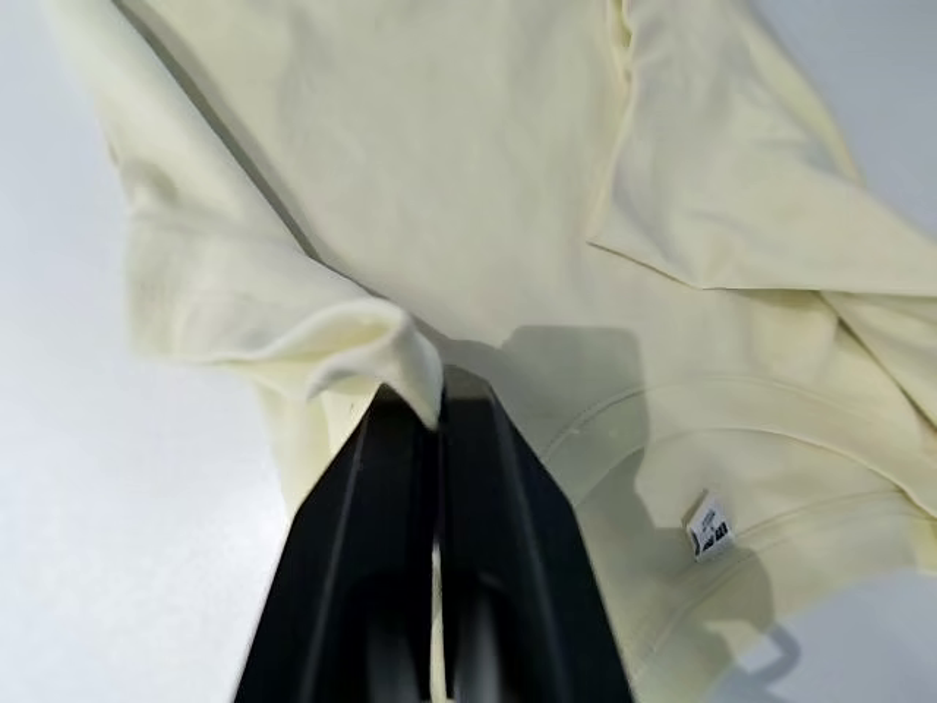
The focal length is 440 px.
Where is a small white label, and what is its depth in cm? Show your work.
Position in the image: (707, 527)
Endpoints: (687, 532), (726, 519)
Apparent size = √((726 - 687)² + (532 - 519)²) = 41 px
Physical size ≈ 1.4 cm
Depth = focal length × physical size / apparent size = 440 × 1.4 / 41 = 15.0 cm
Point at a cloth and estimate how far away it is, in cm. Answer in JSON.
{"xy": [606, 201], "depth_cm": 16.2}
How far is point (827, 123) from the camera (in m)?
0.176
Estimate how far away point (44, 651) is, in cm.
12.6
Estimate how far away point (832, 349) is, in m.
0.157
